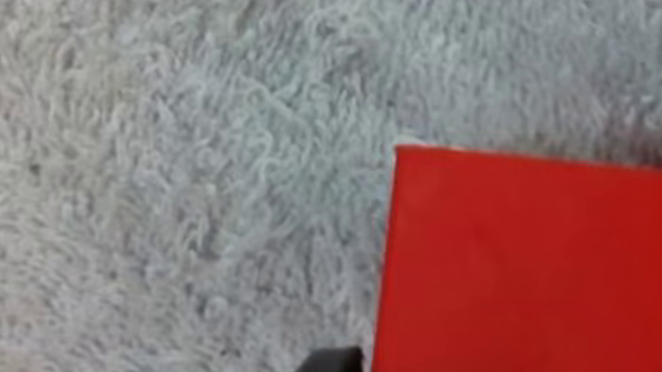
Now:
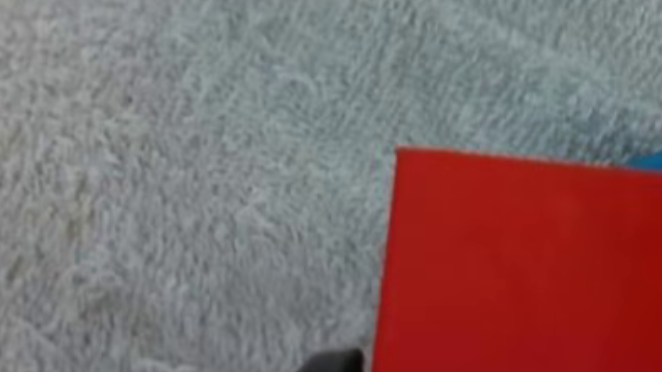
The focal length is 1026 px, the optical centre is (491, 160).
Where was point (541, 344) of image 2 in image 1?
moved
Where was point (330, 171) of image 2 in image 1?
out of view
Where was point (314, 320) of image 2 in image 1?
[627, 96]
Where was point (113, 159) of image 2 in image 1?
out of view
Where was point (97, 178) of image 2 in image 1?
out of view
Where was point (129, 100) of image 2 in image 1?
out of view
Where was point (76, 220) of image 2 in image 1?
out of view
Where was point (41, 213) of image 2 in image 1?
out of view
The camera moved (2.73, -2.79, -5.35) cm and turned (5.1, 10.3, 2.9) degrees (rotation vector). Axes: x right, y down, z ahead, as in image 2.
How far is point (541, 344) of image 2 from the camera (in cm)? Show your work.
Match in image 1: it moved, so can't triangulate
Depth by eye ≈ 11.3 cm
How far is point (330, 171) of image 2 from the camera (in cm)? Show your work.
Match in image 1: out of view, so can't triangulate
Depth by eye ≈ 20.8 cm
